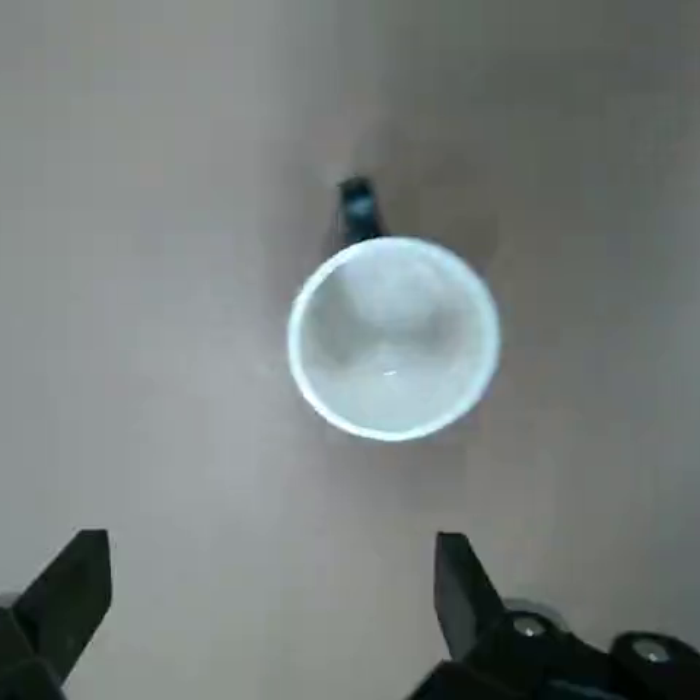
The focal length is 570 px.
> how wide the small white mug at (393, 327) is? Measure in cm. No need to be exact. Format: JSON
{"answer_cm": 10}
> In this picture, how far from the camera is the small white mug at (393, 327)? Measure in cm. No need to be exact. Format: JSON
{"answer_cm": 34}
